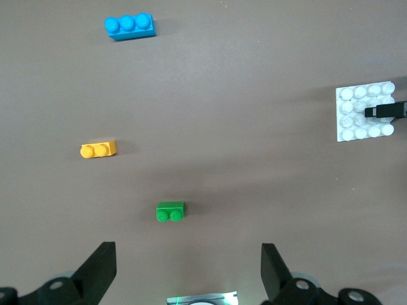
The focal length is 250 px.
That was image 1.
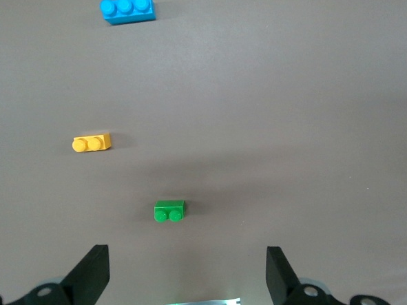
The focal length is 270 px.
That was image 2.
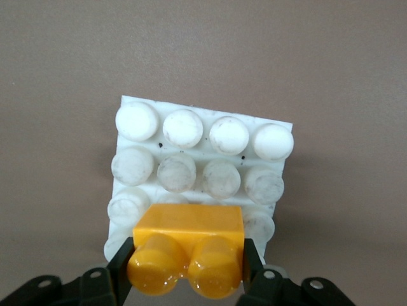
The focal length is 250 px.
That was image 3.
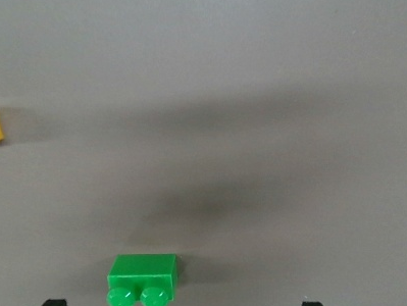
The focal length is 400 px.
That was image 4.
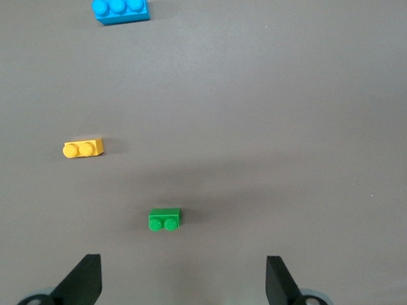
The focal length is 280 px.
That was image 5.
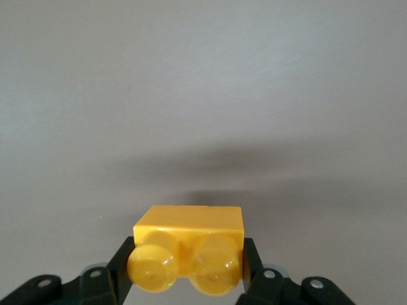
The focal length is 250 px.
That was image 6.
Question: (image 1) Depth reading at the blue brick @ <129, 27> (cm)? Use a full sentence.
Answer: From where the picture was taken, the blue brick @ <129, 27> is about 49.6 centimeters away.

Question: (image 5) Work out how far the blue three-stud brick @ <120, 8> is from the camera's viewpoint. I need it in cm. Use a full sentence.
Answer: From the lens, the blue three-stud brick @ <120, 8> is about 49.7 centimeters away.

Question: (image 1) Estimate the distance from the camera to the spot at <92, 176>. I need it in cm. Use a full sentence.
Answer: The distance between the lens and the spot at <92, 176> is 60.3 centimeters.

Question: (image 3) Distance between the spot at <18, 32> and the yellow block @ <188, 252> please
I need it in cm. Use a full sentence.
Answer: Measured point to point, the spot at <18, 32> and the yellow block @ <188, 252> are 18.8 centimeters apart.

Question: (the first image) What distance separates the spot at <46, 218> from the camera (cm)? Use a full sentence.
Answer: The camera sees the spot at <46, 218> at a depth of 62.3 centimeters.

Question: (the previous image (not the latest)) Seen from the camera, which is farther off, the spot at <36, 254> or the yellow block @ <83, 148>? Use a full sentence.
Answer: Between the spot at <36, 254> and the yellow block @ <83, 148>, the object deeper in the scene is the spot at <36, 254>.

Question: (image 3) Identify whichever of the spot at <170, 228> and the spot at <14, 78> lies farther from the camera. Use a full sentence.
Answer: For the spot at <170, 228> versus the spot at <14, 78>, the deeper object is the spot at <14, 78>.

